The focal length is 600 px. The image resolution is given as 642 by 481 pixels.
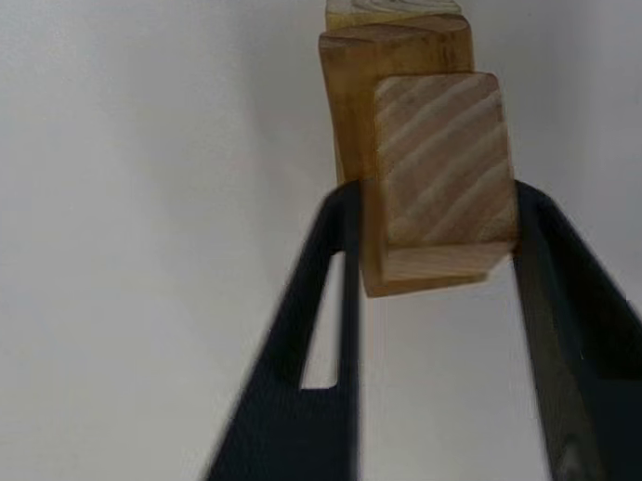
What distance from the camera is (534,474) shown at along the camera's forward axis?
0.794ft

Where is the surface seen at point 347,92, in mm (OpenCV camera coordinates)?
(5, -28, 112)

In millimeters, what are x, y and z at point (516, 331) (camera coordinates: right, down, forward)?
(68, 31, 201)

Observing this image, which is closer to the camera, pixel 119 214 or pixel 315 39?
pixel 315 39

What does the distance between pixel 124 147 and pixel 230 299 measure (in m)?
0.057

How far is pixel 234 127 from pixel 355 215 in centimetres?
6.9

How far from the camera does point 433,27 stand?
0.109 m

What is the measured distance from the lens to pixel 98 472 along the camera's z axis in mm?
245

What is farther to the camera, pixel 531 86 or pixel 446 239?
pixel 531 86

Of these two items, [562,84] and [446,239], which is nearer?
[446,239]

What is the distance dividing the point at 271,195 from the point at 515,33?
0.264ft

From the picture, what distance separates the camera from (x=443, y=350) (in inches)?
8.15

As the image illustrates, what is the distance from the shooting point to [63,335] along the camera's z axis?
208mm

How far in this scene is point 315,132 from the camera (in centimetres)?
16.6

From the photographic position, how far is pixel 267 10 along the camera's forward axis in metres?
0.149

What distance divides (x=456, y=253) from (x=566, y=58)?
82mm

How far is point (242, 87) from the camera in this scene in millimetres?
160
